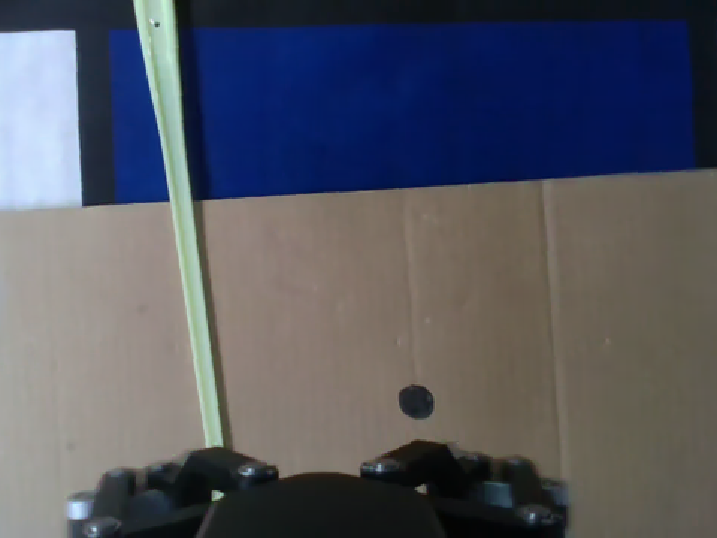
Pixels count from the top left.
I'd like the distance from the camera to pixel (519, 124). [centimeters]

42.5 cm

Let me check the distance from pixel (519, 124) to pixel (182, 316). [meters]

0.240 m

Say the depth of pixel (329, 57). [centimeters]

42.0 cm

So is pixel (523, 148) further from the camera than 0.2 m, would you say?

Yes

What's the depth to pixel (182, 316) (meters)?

0.413 m

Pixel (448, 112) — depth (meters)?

0.423 m

